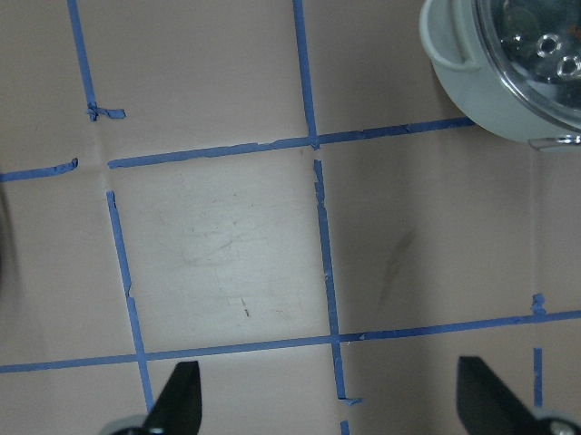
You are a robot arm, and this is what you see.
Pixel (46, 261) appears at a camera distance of 20 in.
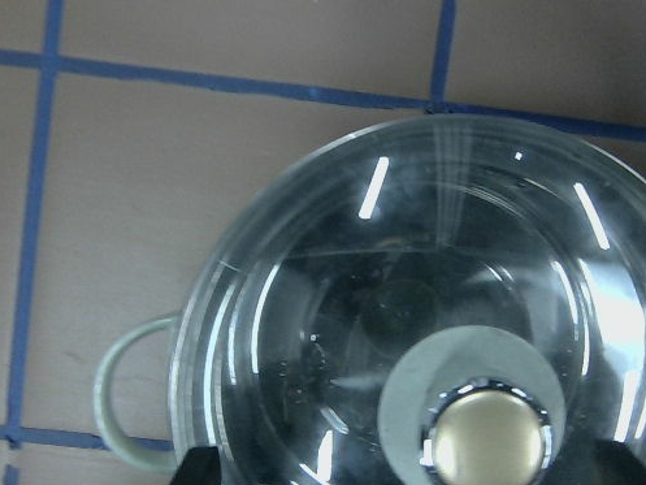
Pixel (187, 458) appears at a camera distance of 6 in.
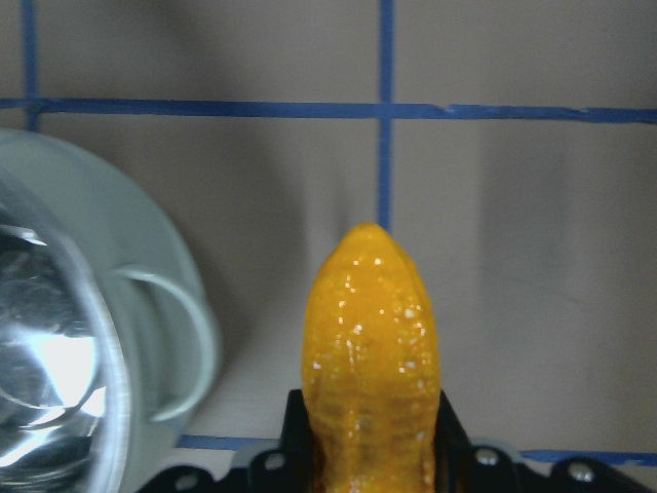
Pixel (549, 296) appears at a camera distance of 13 in.
